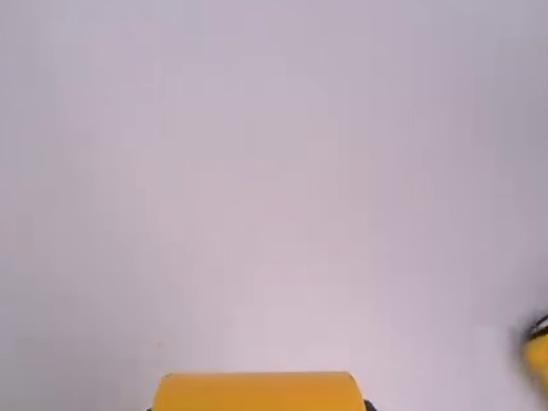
How far back from the lens is the spot at pixel (389, 203)?
A. 48.2 centimetres B. 30.8 centimetres C. 19.6 centimetres D. 12.5 centimetres
B
How far does the spot at pixel (497, 349) sit from the spot at pixel (389, 203)?
A. 4.8 centimetres B. 10.2 centimetres
B
Need the closer of the spot at pixel (497, 349) and the spot at pixel (383, 137) to the camera.
A. the spot at pixel (383, 137) B. the spot at pixel (497, 349)
B
Between the spot at pixel (246, 3) and the spot at pixel (201, 137), how far is it?
A. 10.8 centimetres B. 21.2 centimetres
A
